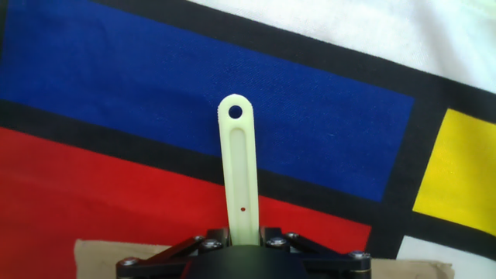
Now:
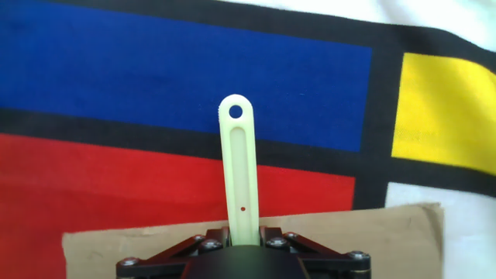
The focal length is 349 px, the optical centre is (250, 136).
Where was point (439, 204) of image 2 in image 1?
[450, 265]
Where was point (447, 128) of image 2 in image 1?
[475, 191]
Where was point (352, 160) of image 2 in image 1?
[371, 209]
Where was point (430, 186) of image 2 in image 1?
[445, 245]
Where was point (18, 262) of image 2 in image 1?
[30, 260]
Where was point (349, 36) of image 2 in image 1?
[391, 82]
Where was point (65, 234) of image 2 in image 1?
[78, 240]
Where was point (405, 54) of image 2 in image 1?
[448, 110]
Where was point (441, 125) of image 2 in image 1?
[469, 187]
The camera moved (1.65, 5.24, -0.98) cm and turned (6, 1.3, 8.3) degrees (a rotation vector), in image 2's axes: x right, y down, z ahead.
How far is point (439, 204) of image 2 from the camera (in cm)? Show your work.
Same point in image 1: (450, 265)
Lens distortion: small
Corrected for the turn = (450, 265) rotated by (-6, -1.3, -8.3) degrees = (467, 275)
Shift in y = 275 - 204 = 71 px
Pixels from centre = 275 - 136 = 139 px
Depth = (focal length * move down - pixels from centre * move ahead) / shift = (349 * 5.24 - 139 * (-0.98)) / 71 = (1828.76 - (-136.22)) / 71 = 1964.98 / 71 = 27.7 cm
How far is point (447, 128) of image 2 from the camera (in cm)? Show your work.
Same point in image 1: (475, 191)
Lens distortion: small
Corrected for the turn = (475, 191) rotated by (-6, -1.3, -8.3) degrees = (476, 195)
Shift in y = 195 - 128 = 67 px
Pixels from centre = 195 - 136 = 59 px
Depth = (focal length * move down - pixels from centre * move ahead) / shift = (349 * 5.24 - 59 * (-0.98)) / 67 = (1828.76 - (-57.82)) / 67 = 1886.58 / 67 = 28.2 cm
